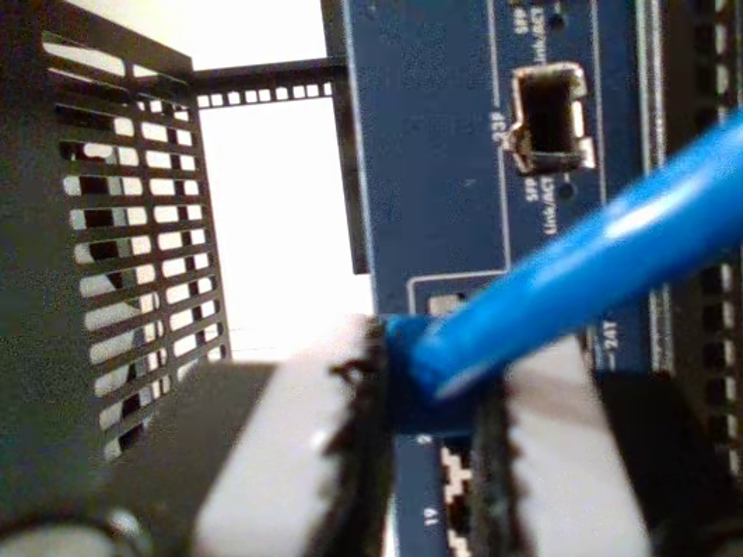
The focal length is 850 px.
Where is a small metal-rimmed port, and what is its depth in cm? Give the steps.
Position in the image: (547, 140)
Edges: (541, 66), (553, 173)
Span in pixels = √((553 - 541)² + (173 - 66)²) = 108 px
Real span ≈ 1.6 cm
Distance from the camera = focal length × real span / span in pixels = 850 × 1.6 / 108 = 12.6 cm
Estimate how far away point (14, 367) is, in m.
0.30
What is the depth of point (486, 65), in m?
0.13
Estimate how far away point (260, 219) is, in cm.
208.8
